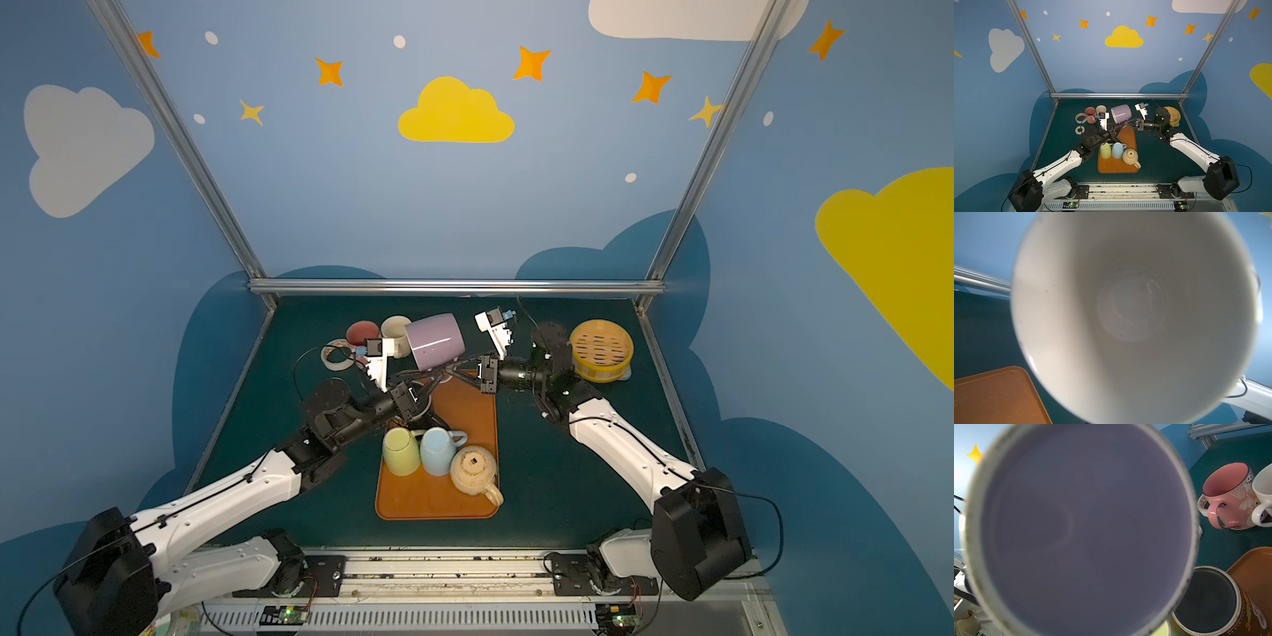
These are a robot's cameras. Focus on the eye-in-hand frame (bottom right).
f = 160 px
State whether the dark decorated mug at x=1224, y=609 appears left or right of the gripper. right
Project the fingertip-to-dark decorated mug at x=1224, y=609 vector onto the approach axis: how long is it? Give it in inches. 3.7 in
